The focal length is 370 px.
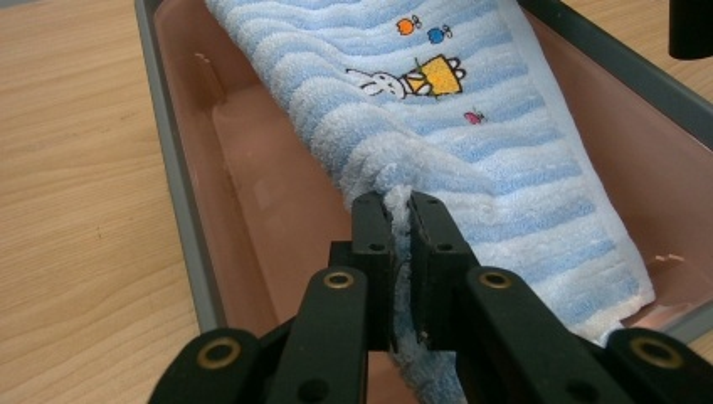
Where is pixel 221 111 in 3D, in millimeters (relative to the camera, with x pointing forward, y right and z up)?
(261, -97, 65)

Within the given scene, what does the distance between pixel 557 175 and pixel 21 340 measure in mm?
272

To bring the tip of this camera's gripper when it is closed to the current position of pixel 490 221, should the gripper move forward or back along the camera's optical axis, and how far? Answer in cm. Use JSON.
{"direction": "forward", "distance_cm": 3.9}

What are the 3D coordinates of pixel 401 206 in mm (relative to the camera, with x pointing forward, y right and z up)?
(108, 13, -1)

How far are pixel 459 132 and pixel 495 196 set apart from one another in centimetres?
3.5

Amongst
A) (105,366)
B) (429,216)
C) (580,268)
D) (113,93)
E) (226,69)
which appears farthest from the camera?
(113,93)

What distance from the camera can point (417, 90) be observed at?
18.3cm

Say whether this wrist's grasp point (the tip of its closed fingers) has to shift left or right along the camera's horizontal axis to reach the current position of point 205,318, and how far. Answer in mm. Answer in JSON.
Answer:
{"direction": "left", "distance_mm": 44}

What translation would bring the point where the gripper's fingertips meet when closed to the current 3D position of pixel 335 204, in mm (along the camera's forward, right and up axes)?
(104, -22, 6)

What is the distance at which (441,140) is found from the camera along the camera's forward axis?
0.556 feet

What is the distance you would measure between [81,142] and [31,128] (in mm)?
44

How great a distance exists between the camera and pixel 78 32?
1.078ft

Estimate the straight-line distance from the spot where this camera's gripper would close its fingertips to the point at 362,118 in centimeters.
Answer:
4.1

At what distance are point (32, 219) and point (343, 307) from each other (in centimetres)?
25.1

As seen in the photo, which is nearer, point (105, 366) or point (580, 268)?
point (580, 268)

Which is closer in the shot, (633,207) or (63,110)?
(633,207)

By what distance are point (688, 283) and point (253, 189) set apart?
21.4 centimetres

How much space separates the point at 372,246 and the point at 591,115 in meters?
0.155

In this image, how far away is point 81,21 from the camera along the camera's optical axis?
33.9 cm

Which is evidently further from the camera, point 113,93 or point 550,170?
point 113,93

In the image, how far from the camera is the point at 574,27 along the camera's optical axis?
17.4cm

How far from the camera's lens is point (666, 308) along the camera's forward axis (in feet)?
0.449

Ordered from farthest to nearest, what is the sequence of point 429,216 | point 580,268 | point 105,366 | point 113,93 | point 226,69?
point 113,93 → point 226,69 → point 105,366 → point 580,268 → point 429,216

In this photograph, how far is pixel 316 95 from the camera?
0.456ft

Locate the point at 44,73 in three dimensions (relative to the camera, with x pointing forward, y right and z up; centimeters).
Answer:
(29.7, -25.6, 10.6)

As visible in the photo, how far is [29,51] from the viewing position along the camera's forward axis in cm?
31.4

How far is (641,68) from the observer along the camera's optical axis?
0.500 feet
